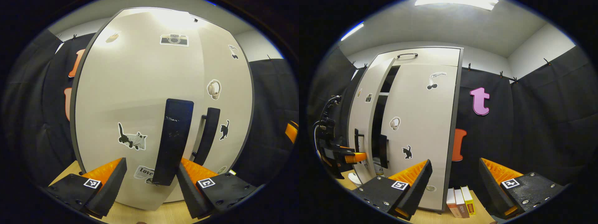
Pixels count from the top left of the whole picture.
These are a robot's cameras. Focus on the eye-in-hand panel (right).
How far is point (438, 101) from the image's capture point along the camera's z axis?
0.33 meters

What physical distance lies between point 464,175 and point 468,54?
1.87m

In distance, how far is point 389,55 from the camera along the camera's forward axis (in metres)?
0.38

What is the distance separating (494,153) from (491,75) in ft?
2.56

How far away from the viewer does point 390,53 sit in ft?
1.24

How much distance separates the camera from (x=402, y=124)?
0.31 metres

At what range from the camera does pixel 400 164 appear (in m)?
0.28

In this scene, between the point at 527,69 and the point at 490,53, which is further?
the point at 490,53

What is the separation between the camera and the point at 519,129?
2.226 ft

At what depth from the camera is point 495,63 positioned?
1.41 metres

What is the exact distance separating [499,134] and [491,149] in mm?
148

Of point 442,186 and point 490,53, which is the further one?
point 490,53

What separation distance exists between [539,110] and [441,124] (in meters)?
0.73

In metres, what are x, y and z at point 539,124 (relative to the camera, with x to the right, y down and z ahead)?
(0.655, 0.102, 0.495)

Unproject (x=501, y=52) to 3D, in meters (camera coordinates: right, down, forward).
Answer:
(1.013, -1.332, 1.429)

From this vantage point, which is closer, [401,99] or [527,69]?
[401,99]

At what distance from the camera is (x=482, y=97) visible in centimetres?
75.4

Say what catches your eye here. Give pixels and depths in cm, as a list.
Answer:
- black handle (407,55): 36.7 cm
